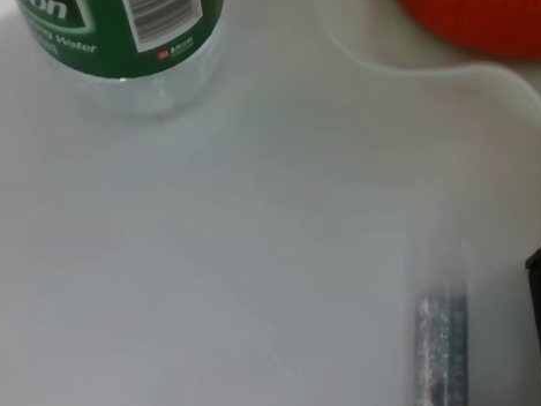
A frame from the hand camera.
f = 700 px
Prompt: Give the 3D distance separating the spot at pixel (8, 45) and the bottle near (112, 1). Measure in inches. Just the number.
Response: 3.2

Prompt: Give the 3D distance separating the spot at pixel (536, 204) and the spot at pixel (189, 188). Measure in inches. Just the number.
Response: 4.2

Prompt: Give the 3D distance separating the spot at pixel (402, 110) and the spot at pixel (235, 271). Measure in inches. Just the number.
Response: 3.0

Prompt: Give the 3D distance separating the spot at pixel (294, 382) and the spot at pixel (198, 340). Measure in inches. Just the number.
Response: 1.2

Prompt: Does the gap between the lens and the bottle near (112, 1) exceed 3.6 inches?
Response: yes

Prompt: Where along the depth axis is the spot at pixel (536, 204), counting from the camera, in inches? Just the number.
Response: 8.5

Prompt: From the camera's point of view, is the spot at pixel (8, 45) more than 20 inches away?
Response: no

